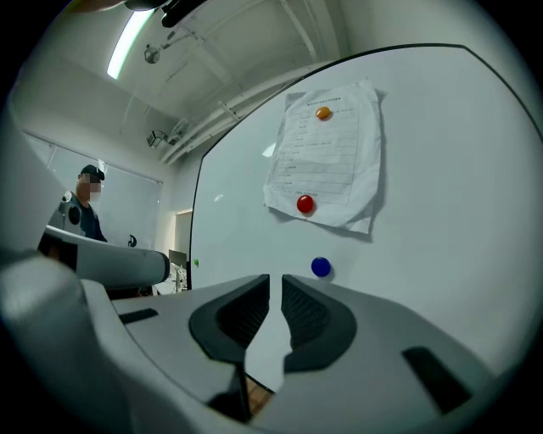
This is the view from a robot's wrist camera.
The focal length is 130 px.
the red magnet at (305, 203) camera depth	0.21 m
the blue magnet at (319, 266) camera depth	0.18 m
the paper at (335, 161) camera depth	0.19 m
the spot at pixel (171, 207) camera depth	2.40 m
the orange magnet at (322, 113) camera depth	0.20 m
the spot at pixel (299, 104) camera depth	0.25 m
